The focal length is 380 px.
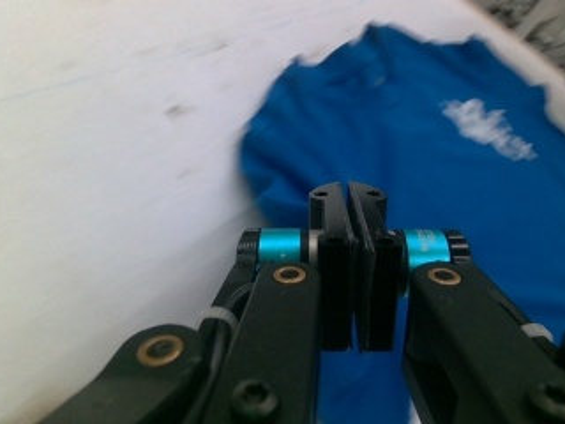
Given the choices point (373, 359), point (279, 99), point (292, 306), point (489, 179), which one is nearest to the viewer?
point (292, 306)

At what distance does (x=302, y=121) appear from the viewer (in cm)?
24.0

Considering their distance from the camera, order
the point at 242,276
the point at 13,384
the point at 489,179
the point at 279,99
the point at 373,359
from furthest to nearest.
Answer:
the point at 489,179, the point at 279,99, the point at 373,359, the point at 13,384, the point at 242,276

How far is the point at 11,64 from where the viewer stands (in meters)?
0.198

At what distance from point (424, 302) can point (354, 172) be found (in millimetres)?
164

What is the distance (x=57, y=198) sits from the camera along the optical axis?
167 mm

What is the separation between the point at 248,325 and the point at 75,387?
4.02 inches

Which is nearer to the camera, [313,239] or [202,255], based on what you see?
[313,239]

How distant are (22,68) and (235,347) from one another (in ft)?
0.683

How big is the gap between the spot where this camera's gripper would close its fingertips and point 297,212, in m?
0.084

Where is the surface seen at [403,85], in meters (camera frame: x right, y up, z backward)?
(0.101, 0.105, -0.311)

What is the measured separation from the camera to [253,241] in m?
0.094

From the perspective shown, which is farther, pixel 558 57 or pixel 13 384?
pixel 558 57

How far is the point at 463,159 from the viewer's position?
0.284 meters

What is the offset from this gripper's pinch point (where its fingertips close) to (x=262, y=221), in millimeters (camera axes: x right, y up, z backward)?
(-28, -3, -83)

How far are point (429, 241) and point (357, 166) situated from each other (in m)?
0.146

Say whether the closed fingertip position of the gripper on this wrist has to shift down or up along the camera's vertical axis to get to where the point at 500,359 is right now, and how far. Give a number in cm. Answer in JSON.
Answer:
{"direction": "down", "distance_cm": 1.9}

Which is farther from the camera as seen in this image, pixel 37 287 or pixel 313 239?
pixel 37 287

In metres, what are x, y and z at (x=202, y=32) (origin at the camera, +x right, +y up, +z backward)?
(-0.055, 0.123, -0.267)

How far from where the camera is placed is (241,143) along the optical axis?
0.711ft

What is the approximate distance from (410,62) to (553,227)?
7.13 inches

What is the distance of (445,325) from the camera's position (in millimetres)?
60

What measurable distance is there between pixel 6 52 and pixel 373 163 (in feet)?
0.675

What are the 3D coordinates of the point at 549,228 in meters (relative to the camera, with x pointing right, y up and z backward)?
(0.204, -0.013, -0.276)

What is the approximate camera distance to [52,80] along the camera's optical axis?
201mm

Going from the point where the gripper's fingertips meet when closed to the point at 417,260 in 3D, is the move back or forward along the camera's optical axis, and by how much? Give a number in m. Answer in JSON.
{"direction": "back", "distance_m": 0.023}

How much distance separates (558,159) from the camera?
33.6cm
